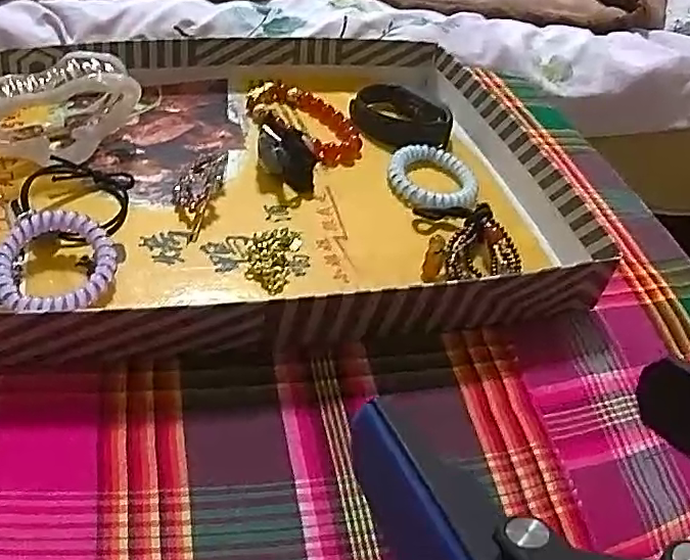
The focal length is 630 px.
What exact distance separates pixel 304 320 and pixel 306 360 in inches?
0.91

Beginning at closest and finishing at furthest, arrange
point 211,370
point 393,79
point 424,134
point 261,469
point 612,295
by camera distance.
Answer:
1. point 261,469
2. point 211,370
3. point 612,295
4. point 424,134
5. point 393,79

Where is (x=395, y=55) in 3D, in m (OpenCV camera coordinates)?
(0.041, -0.156, 0.427)

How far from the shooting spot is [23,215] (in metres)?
0.26

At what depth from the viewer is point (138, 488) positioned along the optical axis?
196mm

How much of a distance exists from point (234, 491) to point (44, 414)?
7.5 cm

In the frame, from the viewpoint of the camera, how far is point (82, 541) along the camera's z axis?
0.582 feet

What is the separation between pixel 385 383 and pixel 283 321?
5.1 cm

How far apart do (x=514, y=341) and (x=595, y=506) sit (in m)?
0.09

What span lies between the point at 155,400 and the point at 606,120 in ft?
2.48

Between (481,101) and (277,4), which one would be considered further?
(277,4)

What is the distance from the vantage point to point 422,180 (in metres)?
0.35

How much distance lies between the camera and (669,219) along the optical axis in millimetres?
956

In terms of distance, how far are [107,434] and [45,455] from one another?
0.02 metres

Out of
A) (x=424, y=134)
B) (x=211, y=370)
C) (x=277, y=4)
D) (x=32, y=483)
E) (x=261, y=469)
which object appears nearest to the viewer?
(x=32, y=483)

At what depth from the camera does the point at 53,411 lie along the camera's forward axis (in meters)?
0.21

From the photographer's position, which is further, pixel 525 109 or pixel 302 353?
pixel 525 109

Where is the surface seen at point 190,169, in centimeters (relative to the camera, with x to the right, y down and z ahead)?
(-8.1, -5.9, 32.2)

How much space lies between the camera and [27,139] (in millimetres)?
293

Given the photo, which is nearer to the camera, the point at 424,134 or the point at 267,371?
the point at 267,371

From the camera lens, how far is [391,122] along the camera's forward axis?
36.6 cm

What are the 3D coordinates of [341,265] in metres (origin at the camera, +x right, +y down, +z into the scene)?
(-0.001, -0.007, 0.290)

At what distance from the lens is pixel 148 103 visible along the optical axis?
0.37 metres
